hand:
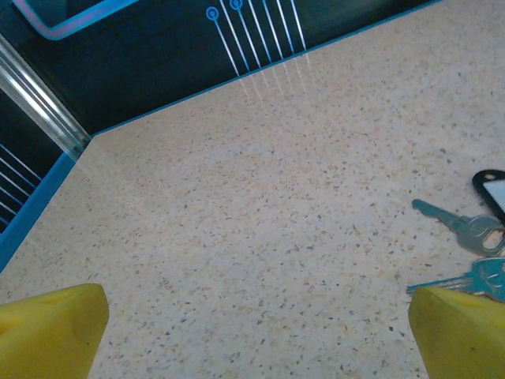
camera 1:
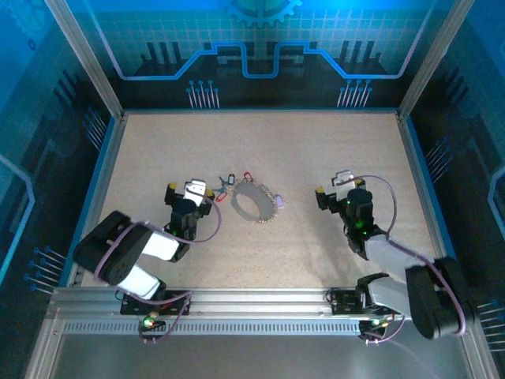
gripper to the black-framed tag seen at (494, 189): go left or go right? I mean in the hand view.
From what I can see, right.
